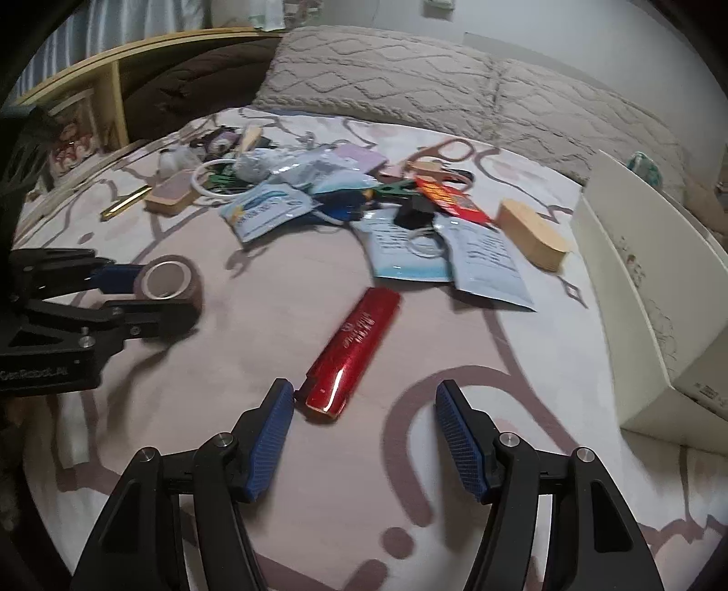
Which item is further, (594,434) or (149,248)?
(149,248)

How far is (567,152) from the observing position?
1.561 feet

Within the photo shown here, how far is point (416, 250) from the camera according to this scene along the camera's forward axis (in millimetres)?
188

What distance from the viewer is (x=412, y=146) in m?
0.388

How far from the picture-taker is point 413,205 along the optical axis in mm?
208

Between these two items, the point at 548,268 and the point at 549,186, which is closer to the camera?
the point at 548,268

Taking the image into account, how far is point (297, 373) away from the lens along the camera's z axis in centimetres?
12.7

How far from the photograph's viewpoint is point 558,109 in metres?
0.456

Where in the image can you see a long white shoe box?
(646, 296)

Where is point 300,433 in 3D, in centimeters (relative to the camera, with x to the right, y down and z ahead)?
(-2.8, 5.0, 10.8)

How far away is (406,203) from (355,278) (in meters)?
0.089

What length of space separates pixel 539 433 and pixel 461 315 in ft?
0.271

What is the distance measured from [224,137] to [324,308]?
1.269 feet

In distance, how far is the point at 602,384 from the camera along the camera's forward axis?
13.4 cm

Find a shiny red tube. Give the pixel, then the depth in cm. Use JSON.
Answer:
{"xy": [355, 348], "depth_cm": 13.2}

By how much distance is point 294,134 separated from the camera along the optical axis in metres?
0.420

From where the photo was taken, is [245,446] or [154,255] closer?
[245,446]

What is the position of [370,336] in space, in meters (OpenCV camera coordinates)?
(0.002, 0.011, 0.138)

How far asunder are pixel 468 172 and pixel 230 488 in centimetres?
38.8
